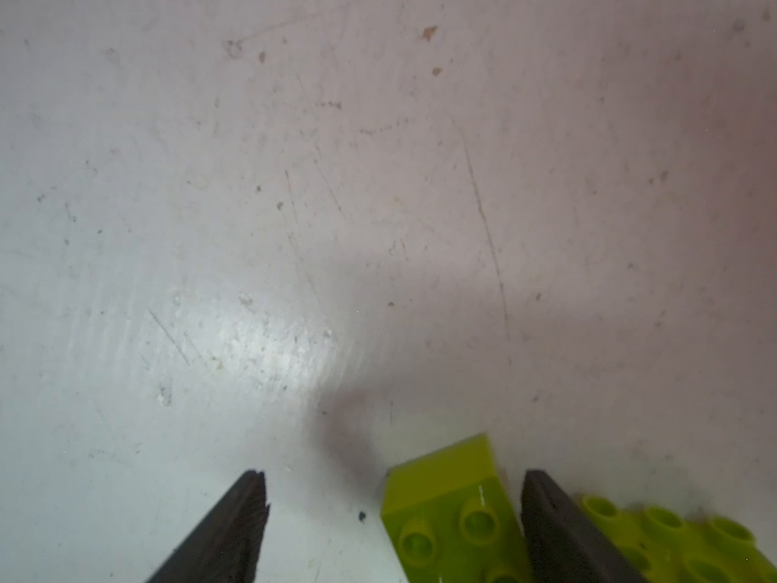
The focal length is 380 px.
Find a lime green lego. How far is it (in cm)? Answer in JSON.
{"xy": [445, 513], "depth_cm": 9.3}
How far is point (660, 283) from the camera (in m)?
0.10
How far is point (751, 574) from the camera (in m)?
0.09
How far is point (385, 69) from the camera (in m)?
0.10
